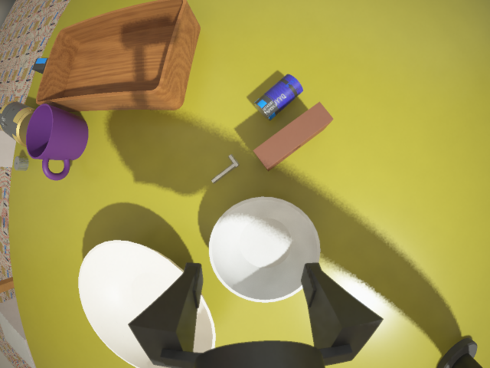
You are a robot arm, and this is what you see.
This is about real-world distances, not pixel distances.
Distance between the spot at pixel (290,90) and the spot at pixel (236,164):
9.8 centimetres
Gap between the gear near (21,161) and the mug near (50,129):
11.8 centimetres
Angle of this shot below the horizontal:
83°
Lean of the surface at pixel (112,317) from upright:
41°
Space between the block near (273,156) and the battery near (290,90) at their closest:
2.0 centimetres
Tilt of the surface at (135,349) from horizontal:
57°
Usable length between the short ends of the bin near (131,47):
23.4 centimetres
